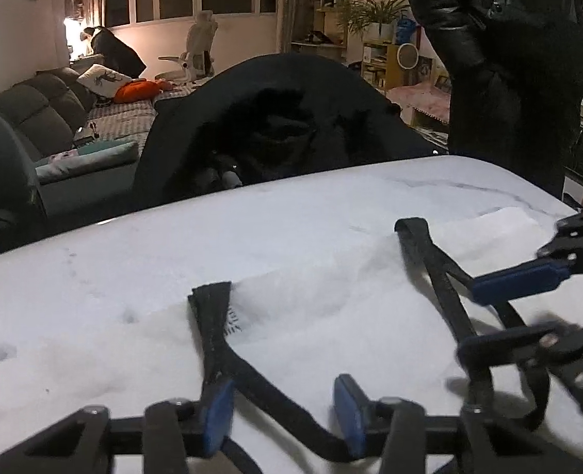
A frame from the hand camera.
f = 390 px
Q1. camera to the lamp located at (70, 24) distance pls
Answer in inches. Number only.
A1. 117.4

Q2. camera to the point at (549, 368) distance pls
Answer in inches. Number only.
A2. 4.4

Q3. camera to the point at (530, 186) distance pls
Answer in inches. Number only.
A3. 16.1

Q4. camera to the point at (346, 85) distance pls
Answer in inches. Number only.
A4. 31.7

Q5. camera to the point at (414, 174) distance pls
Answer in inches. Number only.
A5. 15.9

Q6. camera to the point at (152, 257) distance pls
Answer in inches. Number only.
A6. 10.4

